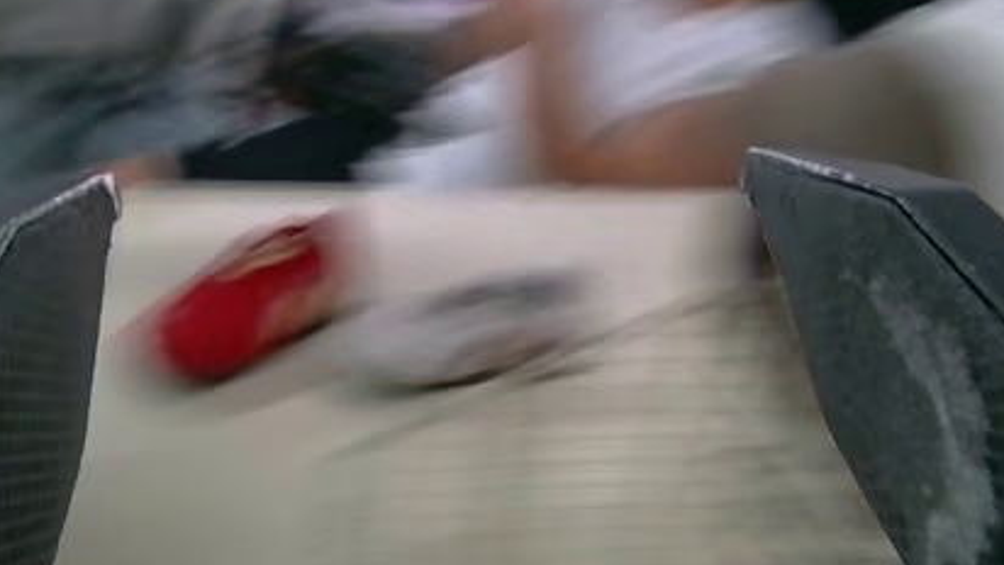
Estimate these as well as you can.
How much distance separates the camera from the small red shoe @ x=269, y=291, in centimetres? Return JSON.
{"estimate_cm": 57.0}
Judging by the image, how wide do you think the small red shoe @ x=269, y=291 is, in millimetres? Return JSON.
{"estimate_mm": 65}
